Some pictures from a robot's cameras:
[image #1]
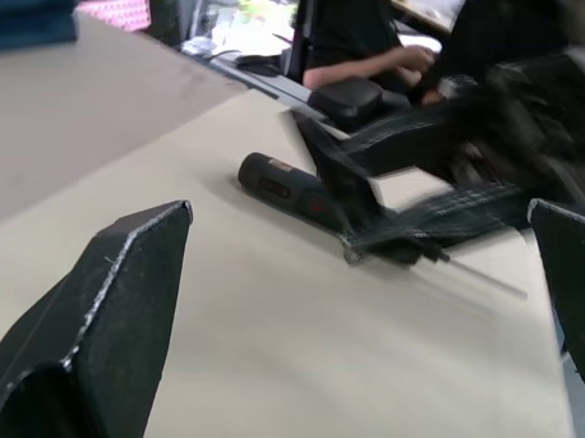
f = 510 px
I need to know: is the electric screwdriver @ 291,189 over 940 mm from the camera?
No.
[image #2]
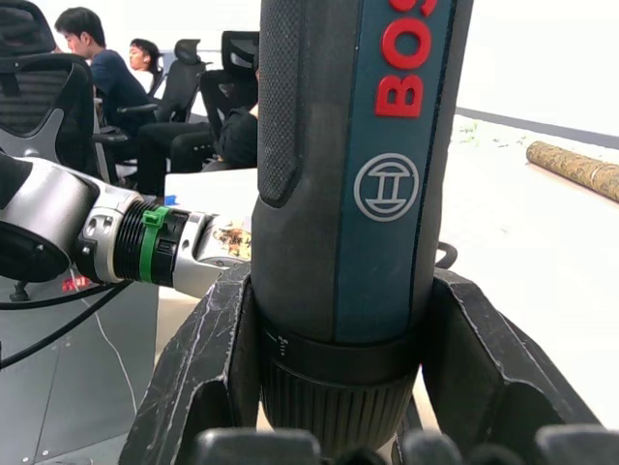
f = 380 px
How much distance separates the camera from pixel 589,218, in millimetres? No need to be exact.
484 mm.
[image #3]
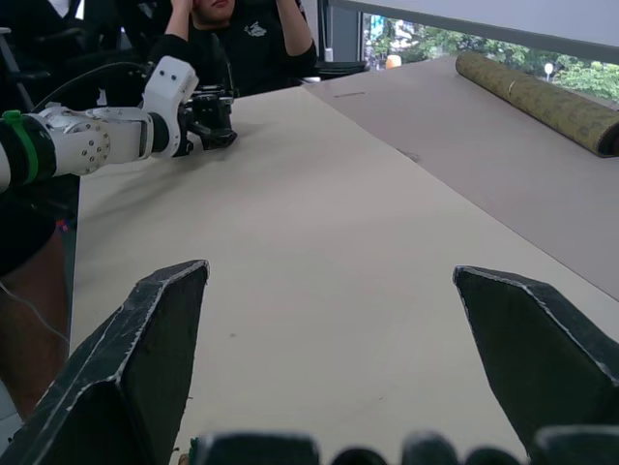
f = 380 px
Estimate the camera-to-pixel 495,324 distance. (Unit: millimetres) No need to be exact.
84 mm.
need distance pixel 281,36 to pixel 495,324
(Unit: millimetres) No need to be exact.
1061 mm.
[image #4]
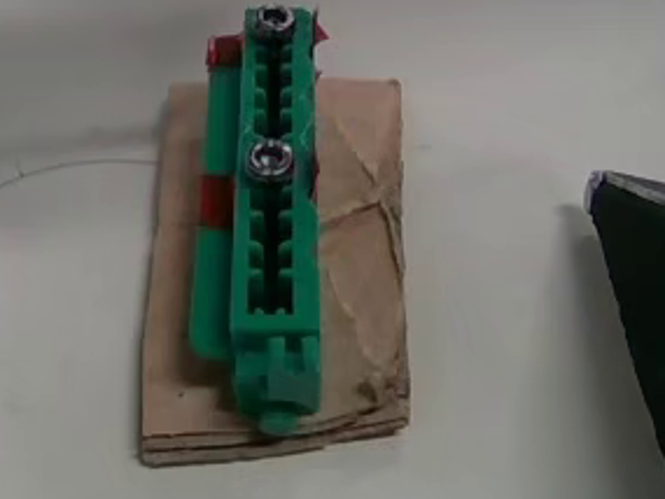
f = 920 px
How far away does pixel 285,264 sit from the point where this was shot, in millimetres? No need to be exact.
91 mm.
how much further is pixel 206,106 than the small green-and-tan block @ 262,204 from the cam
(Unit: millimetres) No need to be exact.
20 mm.
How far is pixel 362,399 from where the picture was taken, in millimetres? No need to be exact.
93 mm.
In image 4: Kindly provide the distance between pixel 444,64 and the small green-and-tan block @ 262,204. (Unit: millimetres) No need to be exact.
41 mm.
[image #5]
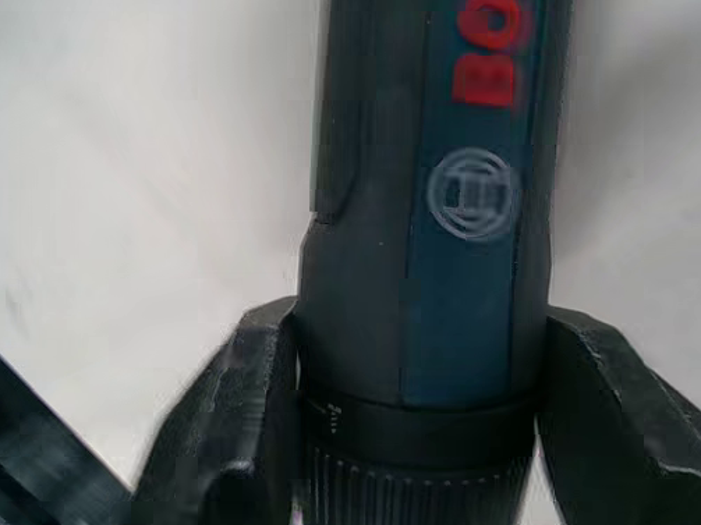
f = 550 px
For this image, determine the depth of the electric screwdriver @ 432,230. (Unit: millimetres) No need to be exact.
68 mm.
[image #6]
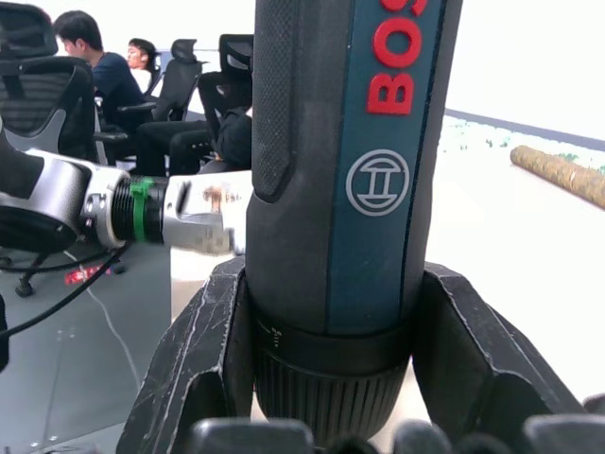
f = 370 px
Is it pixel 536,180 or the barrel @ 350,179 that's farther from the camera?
Pixel 536,180.
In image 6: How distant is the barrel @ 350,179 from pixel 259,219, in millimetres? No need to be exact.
19 mm.
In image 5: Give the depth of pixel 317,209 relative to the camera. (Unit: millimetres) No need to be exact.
76 mm.
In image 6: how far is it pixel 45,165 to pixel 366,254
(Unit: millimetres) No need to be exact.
273 mm.
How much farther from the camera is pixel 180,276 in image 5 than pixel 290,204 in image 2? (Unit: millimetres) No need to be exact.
59 mm.
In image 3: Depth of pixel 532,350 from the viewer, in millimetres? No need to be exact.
72 mm.
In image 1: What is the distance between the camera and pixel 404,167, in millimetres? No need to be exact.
179 mm.
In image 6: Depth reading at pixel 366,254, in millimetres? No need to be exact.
65 mm.
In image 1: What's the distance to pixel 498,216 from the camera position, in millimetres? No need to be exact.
156 mm.
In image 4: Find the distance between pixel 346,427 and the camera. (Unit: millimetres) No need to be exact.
93 mm.
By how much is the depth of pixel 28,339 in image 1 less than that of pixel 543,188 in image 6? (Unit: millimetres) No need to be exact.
555 mm.
